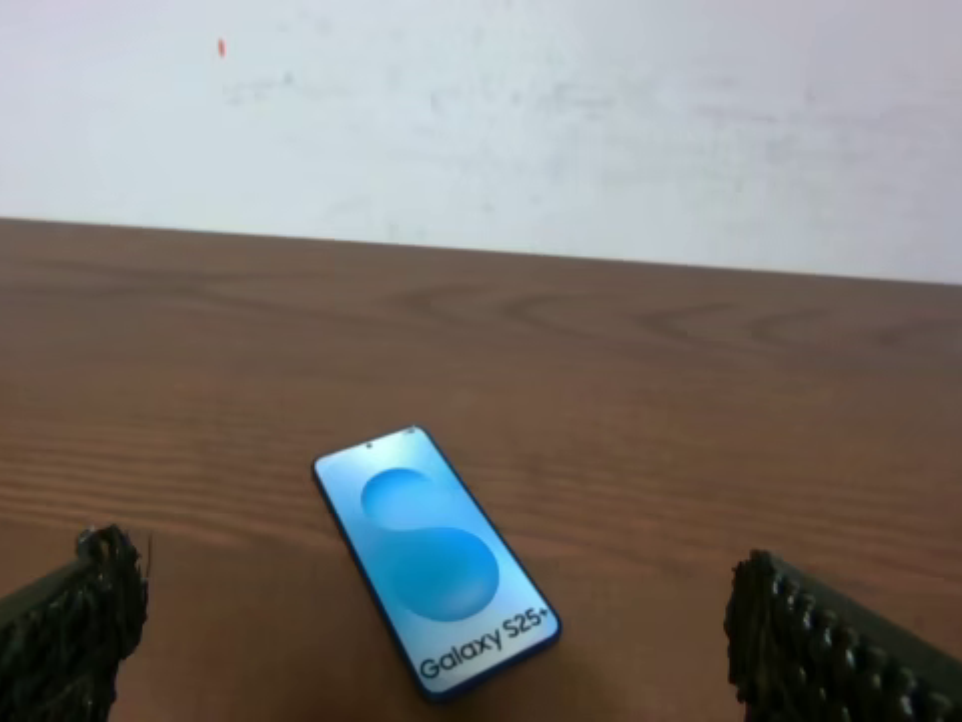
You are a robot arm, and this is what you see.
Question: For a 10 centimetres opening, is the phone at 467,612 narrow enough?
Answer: Yes.

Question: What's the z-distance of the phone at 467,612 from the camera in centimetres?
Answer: 31.3 centimetres.

